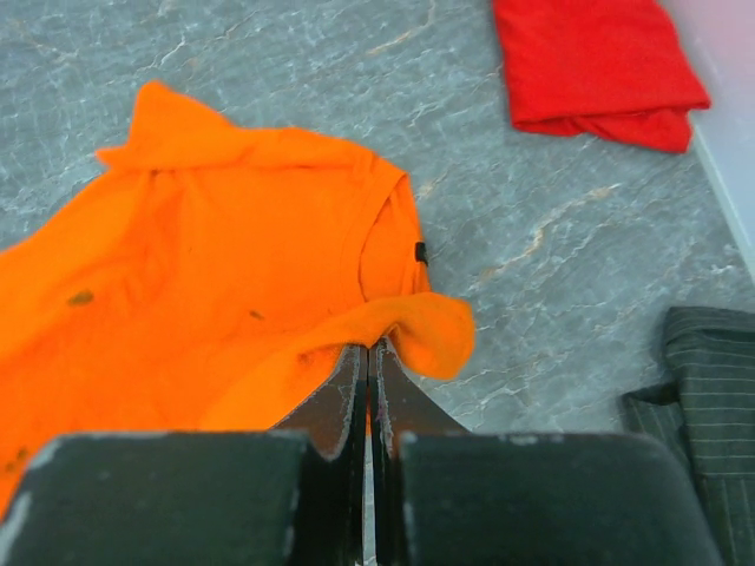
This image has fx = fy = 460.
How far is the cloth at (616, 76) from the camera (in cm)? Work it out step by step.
Physical span ≈ 19.3 cm
Opposite edges: (505, 76), (694, 76)
Apparent span = 694 - 505 = 189 px
Depth = focal length × physical span / apparent span = 460 × 19.3 / 189 = 47.0 cm
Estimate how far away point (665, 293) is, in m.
0.411
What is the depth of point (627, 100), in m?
0.437
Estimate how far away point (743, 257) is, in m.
0.418
